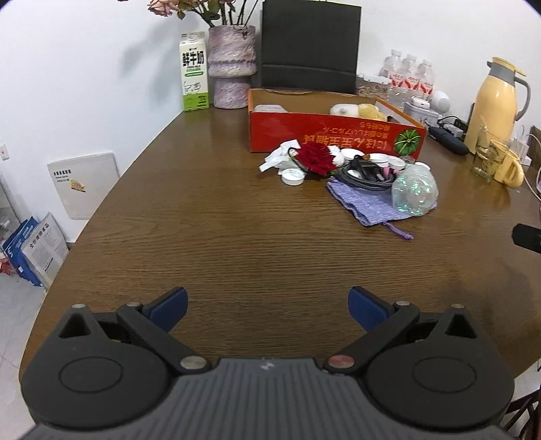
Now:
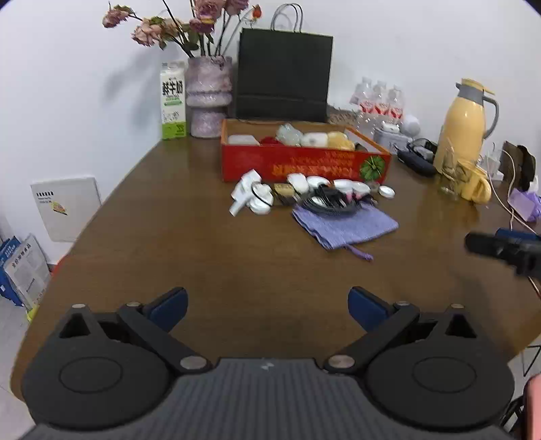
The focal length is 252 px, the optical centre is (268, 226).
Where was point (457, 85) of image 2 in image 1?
[488, 63]
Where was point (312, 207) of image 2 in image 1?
[349, 180]
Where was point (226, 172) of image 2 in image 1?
[254, 142]
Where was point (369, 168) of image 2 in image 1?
[404, 142]
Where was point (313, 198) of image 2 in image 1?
[349, 171]
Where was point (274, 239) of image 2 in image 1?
[308, 213]
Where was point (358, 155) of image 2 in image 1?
[393, 127]
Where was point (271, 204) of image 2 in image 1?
[304, 175]
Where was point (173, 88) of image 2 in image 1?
[194, 59]
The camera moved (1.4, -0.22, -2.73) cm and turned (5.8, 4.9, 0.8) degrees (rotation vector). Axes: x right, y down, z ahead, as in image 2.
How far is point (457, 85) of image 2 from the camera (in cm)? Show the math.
In image 1: (488, 63)
Lens distortion: too large to triangulate
Depth ≈ 50.4 cm
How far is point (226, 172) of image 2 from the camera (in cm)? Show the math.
In image 1: (254, 142)
Lens distortion: small
Without the rotation = (254, 142) rotated by (-5.8, -4.9, -0.8) degrees = (232, 169)
Parallax in x = 232 - 226 = 6 px, too small to triangulate
Depth ≈ 43.1 cm
